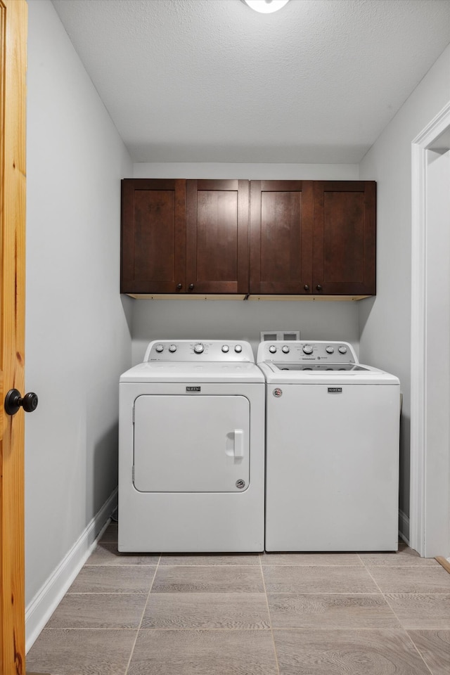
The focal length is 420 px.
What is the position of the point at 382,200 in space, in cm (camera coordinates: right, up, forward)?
(97, 85, 262)

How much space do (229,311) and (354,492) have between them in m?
1.50

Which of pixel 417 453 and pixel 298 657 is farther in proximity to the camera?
pixel 417 453

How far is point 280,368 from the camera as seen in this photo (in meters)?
2.41

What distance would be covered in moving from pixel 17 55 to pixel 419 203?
182 centimetres

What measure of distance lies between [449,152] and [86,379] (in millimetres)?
2063

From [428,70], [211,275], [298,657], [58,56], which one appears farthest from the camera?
[211,275]

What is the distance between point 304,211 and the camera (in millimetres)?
2727

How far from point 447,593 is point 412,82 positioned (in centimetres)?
234

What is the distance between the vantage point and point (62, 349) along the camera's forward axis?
1.71 meters

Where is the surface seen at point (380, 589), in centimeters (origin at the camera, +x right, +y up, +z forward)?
(66, -107, 180)

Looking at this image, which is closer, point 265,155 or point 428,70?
point 428,70

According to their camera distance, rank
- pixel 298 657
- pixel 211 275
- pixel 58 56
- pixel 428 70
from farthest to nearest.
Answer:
1. pixel 211 275
2. pixel 428 70
3. pixel 58 56
4. pixel 298 657

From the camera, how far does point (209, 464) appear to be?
2078 millimetres

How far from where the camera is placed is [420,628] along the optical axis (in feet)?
5.11

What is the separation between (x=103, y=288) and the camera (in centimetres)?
231

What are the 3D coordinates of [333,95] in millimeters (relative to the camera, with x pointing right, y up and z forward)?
(560, 1248, 2176)

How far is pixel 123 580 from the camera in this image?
185 cm

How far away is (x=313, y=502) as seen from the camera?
2.10m

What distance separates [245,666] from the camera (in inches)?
54.0

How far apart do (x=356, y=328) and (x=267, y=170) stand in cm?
132

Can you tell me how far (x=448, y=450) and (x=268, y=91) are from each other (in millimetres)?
2000

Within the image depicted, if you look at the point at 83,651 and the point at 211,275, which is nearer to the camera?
the point at 83,651
